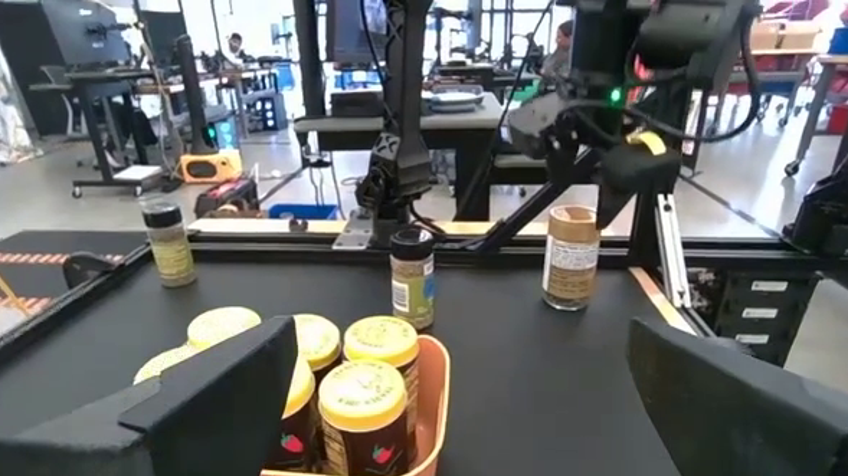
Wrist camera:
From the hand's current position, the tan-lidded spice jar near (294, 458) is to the left.
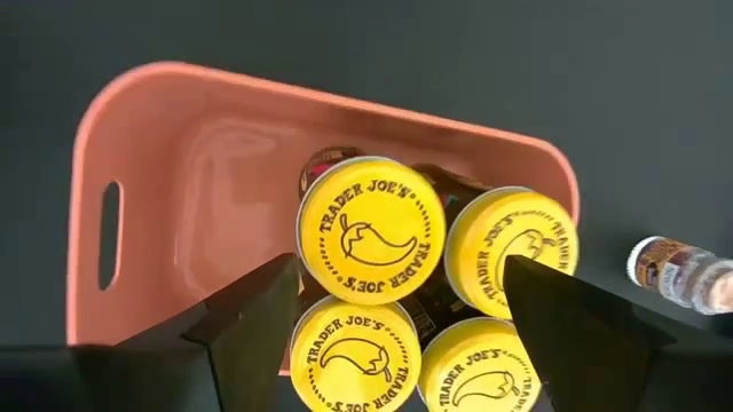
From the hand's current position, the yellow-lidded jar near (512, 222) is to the right.
